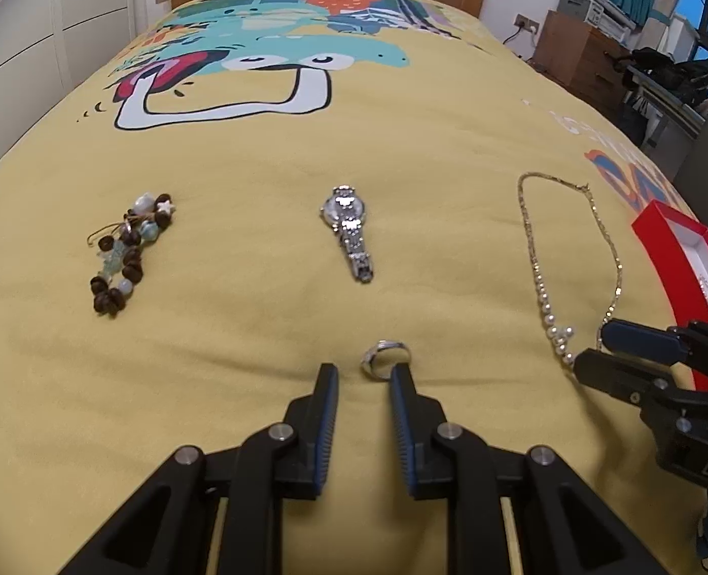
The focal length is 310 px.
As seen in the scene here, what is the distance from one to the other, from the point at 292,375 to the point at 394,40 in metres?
0.65

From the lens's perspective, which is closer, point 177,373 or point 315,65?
point 177,373

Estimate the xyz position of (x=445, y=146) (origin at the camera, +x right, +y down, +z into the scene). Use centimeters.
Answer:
(6.7, -10.5, 20.7)

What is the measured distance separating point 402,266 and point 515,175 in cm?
13.0

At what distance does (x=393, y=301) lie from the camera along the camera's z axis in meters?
0.14

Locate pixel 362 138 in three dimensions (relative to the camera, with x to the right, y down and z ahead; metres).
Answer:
(0.005, -0.105, 0.202)

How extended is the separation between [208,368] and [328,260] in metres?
0.07

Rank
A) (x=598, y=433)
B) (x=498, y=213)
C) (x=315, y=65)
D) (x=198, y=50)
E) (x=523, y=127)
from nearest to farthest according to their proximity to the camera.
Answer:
(x=598, y=433) → (x=498, y=213) → (x=523, y=127) → (x=315, y=65) → (x=198, y=50)

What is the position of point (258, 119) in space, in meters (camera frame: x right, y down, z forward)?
(-0.076, -0.132, 0.212)

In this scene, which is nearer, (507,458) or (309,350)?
(507,458)

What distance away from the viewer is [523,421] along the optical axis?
0.11 meters

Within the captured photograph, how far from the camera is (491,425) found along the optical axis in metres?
0.11

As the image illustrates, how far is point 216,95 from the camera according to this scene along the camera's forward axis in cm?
24.0

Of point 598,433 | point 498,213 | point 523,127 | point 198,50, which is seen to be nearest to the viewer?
point 598,433

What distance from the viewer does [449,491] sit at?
0.207ft

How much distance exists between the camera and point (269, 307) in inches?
5.05

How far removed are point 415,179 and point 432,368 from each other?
0.12 meters

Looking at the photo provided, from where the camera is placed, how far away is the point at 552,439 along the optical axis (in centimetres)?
10.4

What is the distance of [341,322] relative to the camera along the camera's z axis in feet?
0.42

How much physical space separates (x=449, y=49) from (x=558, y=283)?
62.6cm

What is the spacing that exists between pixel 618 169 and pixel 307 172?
15.27 inches

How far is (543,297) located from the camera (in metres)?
0.14

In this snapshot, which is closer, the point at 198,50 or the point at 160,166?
the point at 160,166
